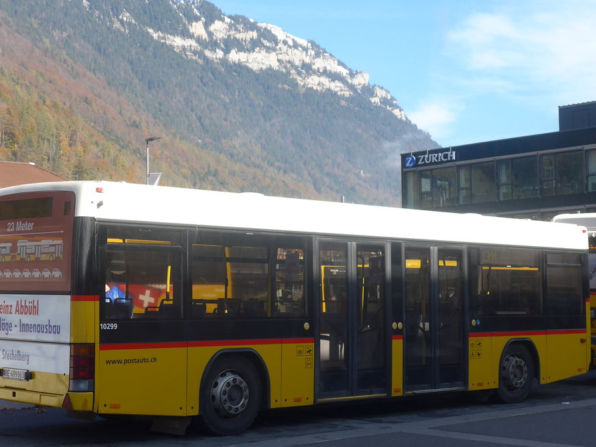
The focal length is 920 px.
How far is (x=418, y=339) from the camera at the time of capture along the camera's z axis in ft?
42.7

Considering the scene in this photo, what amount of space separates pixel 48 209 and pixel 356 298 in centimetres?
432

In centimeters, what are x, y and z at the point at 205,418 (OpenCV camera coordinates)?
(-105, 222, 1038)

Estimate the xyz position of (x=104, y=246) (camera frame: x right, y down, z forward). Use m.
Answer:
(-2.03, 0.24, 9.61)

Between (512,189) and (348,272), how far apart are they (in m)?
43.2

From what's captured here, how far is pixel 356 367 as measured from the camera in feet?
39.7

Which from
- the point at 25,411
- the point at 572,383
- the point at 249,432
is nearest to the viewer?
the point at 249,432

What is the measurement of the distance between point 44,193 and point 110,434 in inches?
120

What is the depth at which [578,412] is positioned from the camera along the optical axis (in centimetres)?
1313

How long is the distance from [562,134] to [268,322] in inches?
1704

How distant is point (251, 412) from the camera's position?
1084 cm

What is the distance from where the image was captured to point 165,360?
9979 millimetres

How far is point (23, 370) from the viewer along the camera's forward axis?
9893mm

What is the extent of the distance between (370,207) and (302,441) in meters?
3.60

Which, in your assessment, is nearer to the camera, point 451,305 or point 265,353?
point 265,353

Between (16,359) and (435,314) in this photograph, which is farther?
(435,314)

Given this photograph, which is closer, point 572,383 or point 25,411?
point 25,411

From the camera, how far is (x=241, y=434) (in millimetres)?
10786

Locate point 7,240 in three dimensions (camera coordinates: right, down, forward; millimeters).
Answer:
(-3290, 193, 10401)

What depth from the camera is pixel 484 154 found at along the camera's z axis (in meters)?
55.0

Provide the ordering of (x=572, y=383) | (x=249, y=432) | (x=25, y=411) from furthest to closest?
(x=572, y=383), (x=25, y=411), (x=249, y=432)

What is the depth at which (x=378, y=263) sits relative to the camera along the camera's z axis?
12.5 meters

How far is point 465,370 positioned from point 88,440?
592 cm
